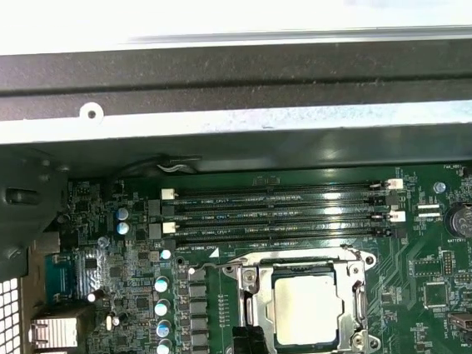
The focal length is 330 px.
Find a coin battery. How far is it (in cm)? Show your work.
Position in the image: (464, 220)
Edges: (463, 203), (463, 237)
Span in pixels = 237 - 203 = 34 px
Real span: about 2.3 cm
Depth = focal length * real span / span in pixels = 330 * 2.3 / 34 = 22.3 cm
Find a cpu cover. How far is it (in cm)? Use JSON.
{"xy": [260, 309], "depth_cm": 21.1}
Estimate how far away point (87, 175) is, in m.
0.20
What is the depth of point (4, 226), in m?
0.13
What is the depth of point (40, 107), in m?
0.07
